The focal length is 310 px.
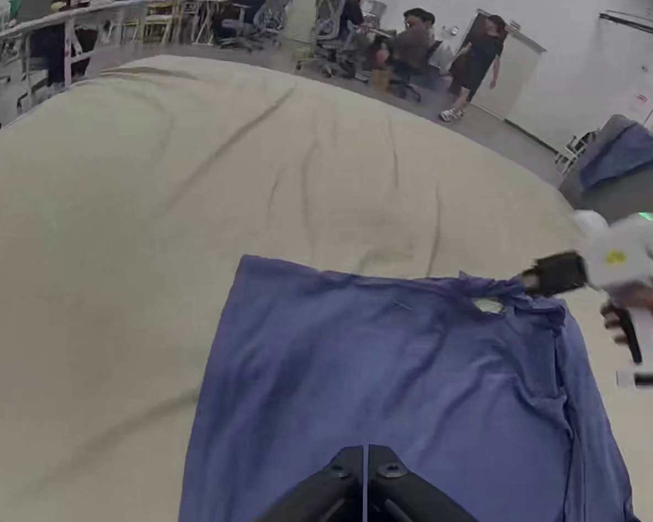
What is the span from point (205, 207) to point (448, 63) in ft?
22.128

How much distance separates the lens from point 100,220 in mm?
368

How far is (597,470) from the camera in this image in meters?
0.241

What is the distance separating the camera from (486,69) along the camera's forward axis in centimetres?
554.1

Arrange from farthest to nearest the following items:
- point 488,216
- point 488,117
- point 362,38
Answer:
1. point 488,117
2. point 362,38
3. point 488,216

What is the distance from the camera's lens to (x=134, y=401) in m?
0.231

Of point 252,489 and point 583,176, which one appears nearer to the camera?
point 252,489

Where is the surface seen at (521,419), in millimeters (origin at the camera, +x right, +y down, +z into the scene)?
(243, 193, 305)

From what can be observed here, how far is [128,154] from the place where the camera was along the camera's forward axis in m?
0.489

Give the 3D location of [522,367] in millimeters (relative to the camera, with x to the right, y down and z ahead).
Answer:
(271, 141, 359)

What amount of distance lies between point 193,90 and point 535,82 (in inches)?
302.81

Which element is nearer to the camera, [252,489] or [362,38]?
[252,489]

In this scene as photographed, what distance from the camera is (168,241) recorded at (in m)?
0.372

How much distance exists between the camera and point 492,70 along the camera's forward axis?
217.12 inches

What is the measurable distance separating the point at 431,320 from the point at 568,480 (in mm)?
293

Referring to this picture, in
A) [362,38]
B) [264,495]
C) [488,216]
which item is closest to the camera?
[264,495]

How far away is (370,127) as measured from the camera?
86.2 centimetres

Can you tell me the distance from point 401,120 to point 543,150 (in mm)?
7076

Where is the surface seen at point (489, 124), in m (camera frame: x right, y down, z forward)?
(2.987, -2.722, 5.155)

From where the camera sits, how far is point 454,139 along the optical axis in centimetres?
110.6

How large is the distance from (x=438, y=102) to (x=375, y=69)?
5.493 ft

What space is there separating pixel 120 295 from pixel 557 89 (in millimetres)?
8442

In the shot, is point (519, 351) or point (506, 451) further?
point (519, 351)
